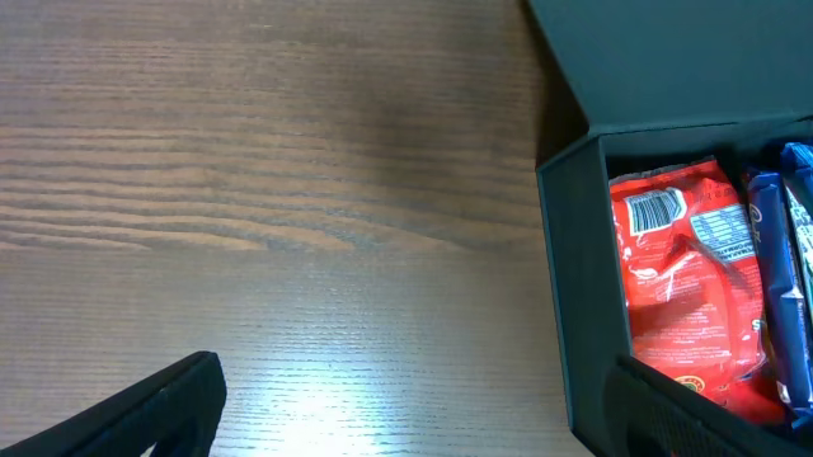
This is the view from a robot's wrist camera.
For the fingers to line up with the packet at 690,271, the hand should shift 15.1cm to the right.
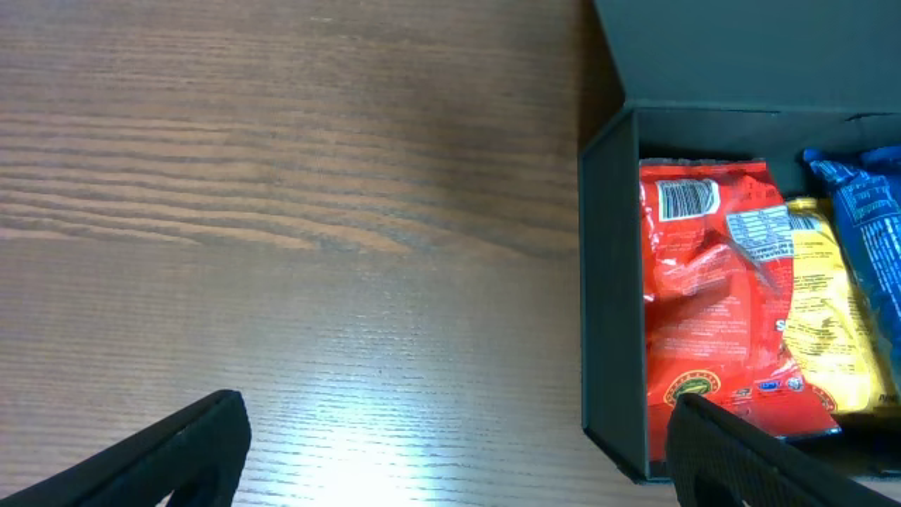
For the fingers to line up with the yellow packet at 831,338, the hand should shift 21.0cm to the right.
